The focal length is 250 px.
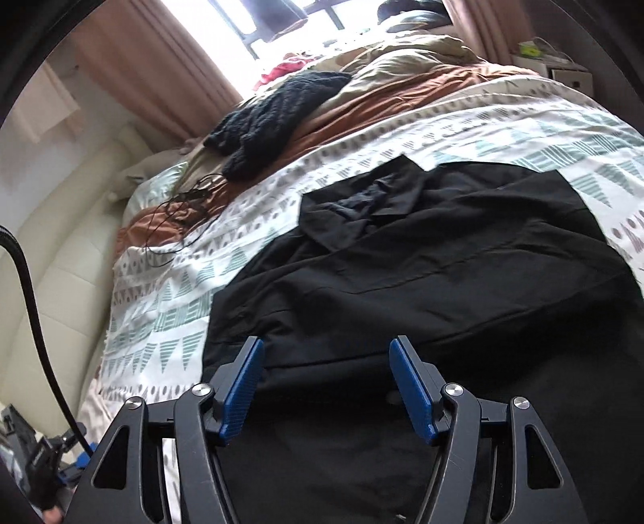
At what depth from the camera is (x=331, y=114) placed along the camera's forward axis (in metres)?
0.557

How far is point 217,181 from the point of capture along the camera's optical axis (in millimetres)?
670

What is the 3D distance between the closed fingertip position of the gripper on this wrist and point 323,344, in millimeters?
80

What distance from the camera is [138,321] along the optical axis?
1.717ft

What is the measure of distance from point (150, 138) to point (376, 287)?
1678 millimetres

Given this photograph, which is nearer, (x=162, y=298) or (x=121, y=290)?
(x=162, y=298)

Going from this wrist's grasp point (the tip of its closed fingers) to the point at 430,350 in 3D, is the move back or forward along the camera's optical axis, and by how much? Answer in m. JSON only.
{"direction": "forward", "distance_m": 0.028}

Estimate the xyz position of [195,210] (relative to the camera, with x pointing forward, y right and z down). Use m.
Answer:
(0.675, -0.399, -0.208)

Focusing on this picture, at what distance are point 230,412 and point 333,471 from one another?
0.131 meters

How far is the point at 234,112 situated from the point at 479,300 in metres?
1.139

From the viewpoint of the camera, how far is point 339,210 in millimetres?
329

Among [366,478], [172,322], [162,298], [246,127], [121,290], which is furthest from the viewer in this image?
[246,127]

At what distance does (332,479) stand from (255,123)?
0.778 metres

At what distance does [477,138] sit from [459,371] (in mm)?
374

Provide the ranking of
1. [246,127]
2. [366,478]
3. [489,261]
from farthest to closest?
1. [246,127]
2. [489,261]
3. [366,478]

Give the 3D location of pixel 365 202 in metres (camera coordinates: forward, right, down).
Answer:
(0.322, 0.056, -0.101)

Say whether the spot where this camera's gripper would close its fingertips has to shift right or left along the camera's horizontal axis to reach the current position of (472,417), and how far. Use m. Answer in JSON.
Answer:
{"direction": "right", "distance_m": 0.045}

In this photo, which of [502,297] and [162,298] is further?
[162,298]

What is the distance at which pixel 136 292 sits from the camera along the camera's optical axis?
62.3 centimetres

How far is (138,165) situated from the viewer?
88.0 centimetres

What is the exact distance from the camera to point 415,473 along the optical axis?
120mm

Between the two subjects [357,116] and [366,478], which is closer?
[366,478]

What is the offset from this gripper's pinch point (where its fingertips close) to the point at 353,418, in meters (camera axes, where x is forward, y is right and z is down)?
(0.040, 0.021, 0.072)

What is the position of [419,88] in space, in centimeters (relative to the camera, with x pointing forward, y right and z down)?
(48.9, 25.6, -51.1)

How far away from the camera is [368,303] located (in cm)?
20.4

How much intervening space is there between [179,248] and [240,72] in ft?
4.154

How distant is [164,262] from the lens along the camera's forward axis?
2.034 ft
